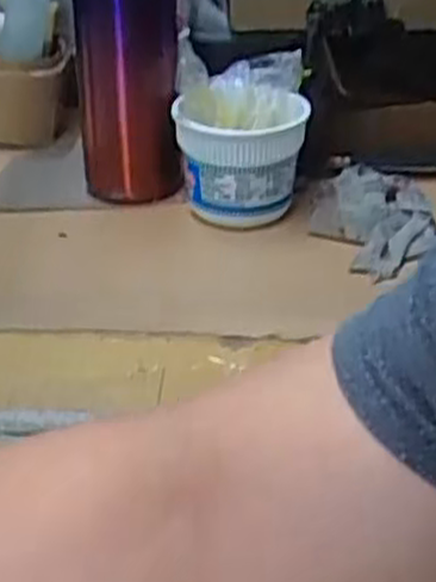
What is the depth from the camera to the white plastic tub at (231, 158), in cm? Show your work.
Edges: (170, 113), (311, 113)
Actual size across the line of sight ~ 10.0 cm
Size in the image = 311 - 170 = 141 px
Focal length ~ 920 px
Distance from the camera = focal length * actual size / size in the image = 920 * 10.0 / 141 = 65.2 cm
